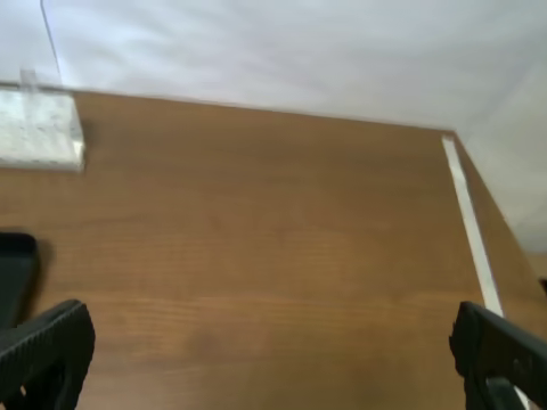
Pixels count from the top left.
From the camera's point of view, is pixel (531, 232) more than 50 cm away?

yes

